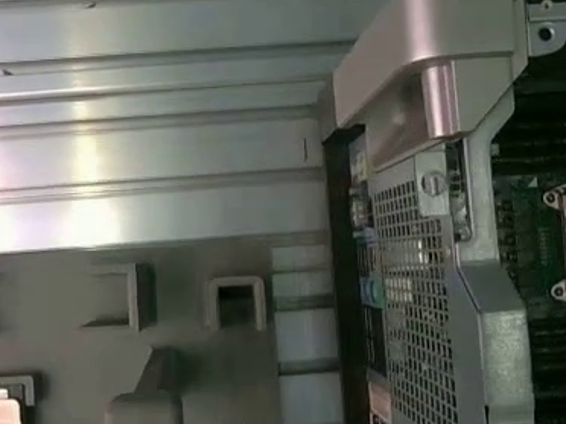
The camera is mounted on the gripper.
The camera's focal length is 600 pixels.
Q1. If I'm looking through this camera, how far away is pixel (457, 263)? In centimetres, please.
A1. Approximately 22.9 cm

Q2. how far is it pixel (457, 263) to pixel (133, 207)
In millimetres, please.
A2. Approximately 208 mm

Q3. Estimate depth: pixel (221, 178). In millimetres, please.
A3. Approximately 374 mm

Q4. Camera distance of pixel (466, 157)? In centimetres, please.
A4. Approximately 23.2 cm

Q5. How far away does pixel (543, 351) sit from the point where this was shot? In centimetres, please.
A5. Approximately 37.1 cm

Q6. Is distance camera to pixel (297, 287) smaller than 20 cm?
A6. No

